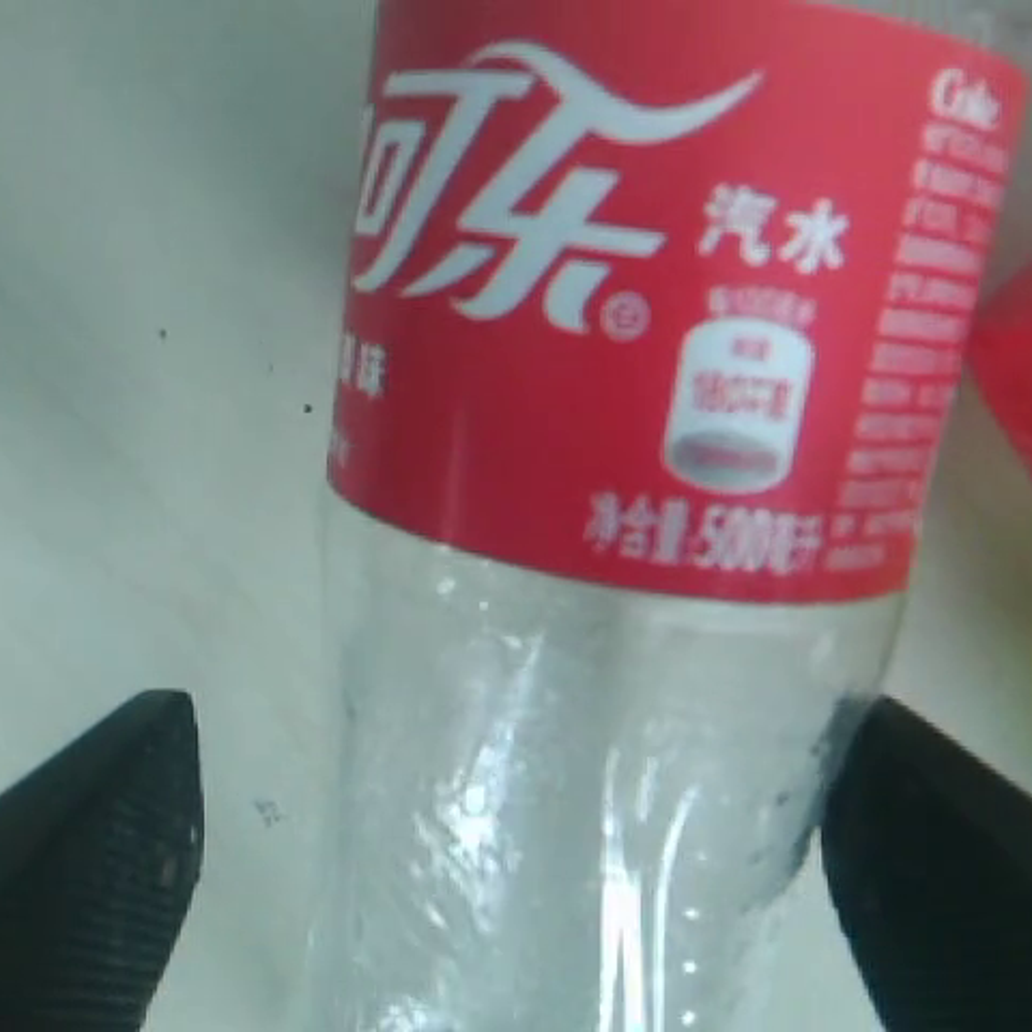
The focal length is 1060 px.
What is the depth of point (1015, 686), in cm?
14.2
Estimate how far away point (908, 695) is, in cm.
14.4
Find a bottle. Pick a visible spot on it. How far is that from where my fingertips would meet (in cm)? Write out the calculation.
Where the fingertips would meet: at (505, 755), depth ≈ 12.0 cm
Bottle: at (665, 291), depth ≈ 7.8 cm
Forward = object depth - fingertip depth = 7.8 - 12.0 = -4.2 cm
Right of the fingertips ≈ 1.2 cm
Down from the fingertips ≈ -4.5 cm
Distance = √(forward² + right² + down²) = √((-4.2)² + 1.2² + (-4.5)²) = 6.3 cm
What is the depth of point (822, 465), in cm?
8.2
